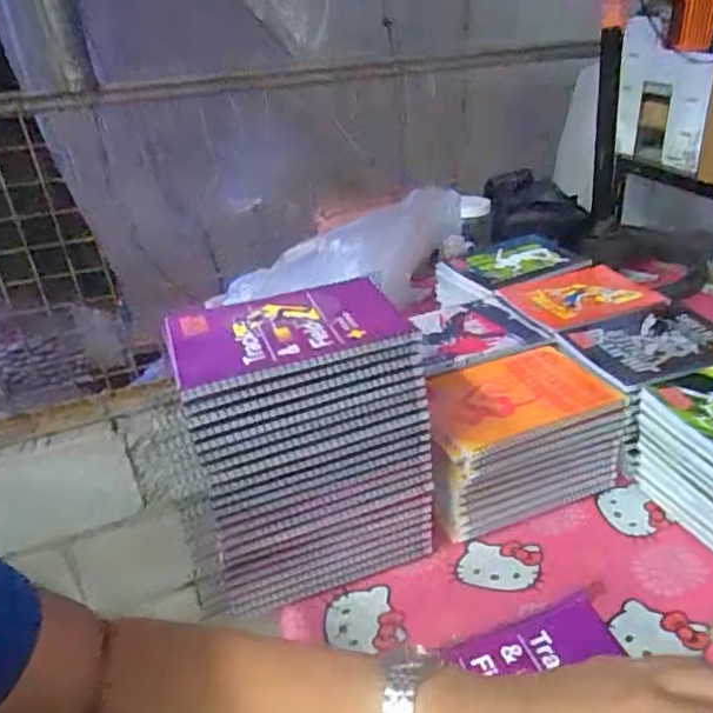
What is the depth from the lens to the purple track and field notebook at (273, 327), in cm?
59.5
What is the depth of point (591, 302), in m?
0.95
